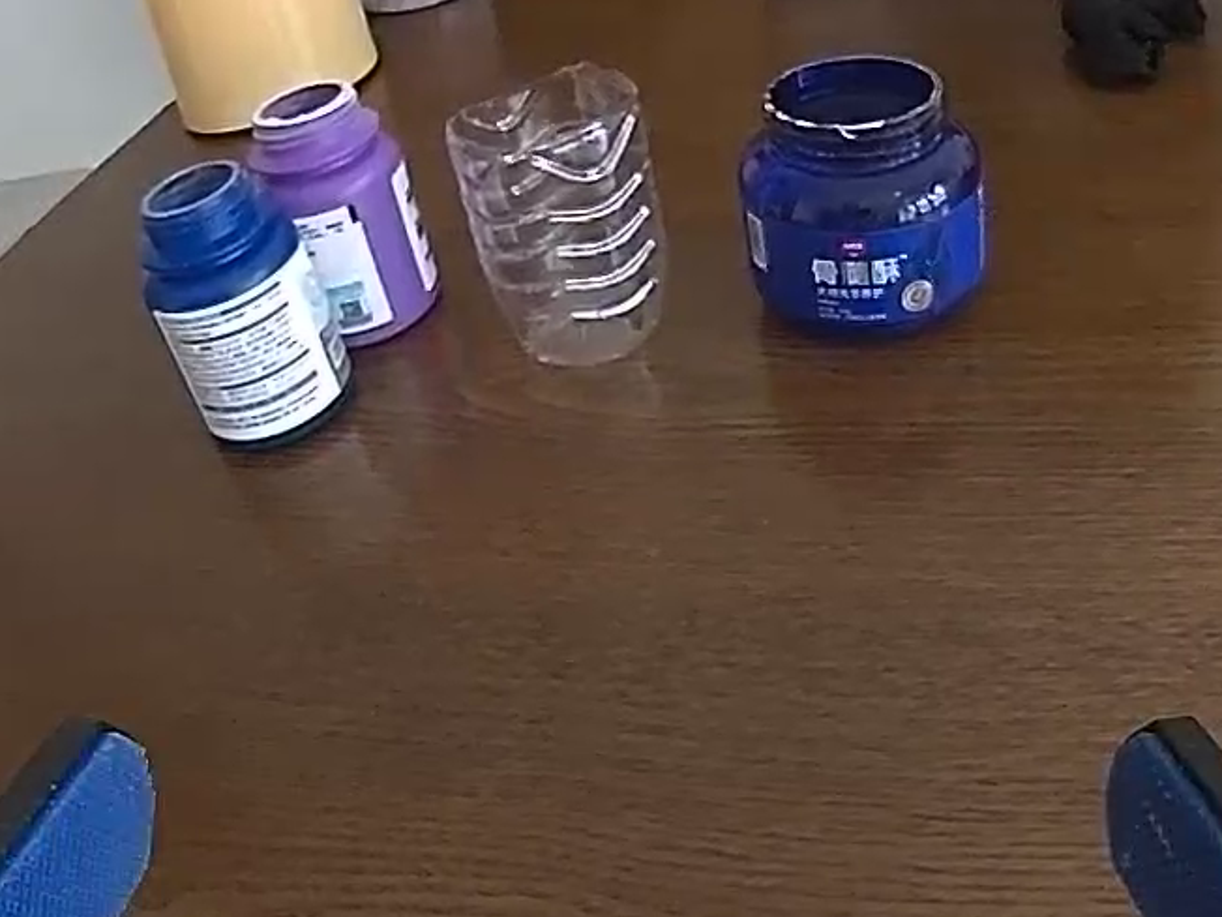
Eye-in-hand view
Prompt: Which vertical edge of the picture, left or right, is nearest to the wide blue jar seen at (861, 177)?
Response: right

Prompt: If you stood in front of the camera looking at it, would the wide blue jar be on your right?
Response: no

